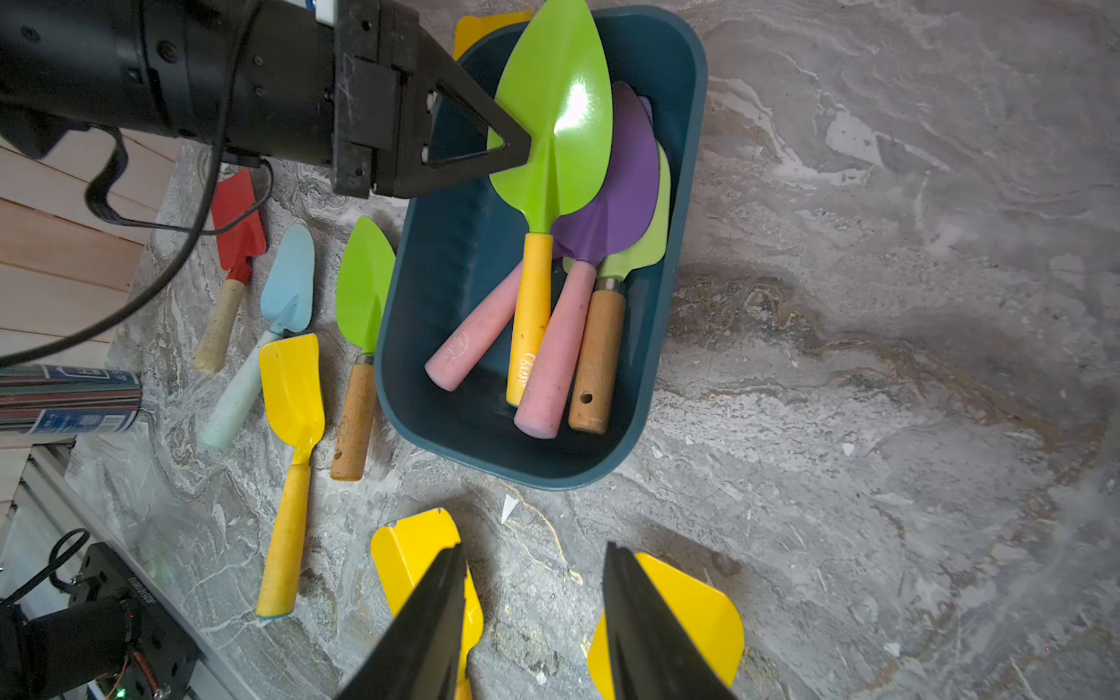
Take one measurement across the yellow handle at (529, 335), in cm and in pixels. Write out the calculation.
Actual size ≈ 9.3 cm
Opposite edges: (520, 401), (543, 234)
Size in pixels = √((543 − 520)² + (401 − 234)²) = 169 px
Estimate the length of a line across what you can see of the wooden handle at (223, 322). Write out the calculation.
Actual size ≈ 8.9 cm
Opposite edges: (203, 372), (240, 282)
Size in pixels = √((240 − 203)² + (372 − 282)²) = 97 px
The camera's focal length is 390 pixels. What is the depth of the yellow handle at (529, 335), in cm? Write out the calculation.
Distance = focal length × actual size / size in pixels = 390 × 9.3 / 169 = 21.5 cm
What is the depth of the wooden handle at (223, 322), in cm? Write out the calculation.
Distance = focal length × actual size / size in pixels = 390 × 8.9 / 97 = 35.8 cm
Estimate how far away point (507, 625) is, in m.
0.255
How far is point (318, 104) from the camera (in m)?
0.154
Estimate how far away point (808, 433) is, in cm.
21.2
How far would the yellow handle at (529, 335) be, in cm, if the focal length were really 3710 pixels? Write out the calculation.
Distance = focal length × actual size / size in pixels = 3710 × 9.3 / 169 = 204.2 cm
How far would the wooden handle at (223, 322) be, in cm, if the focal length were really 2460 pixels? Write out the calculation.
Distance = focal length × actual size / size in pixels = 2460 × 8.9 / 97 = 225.7 cm
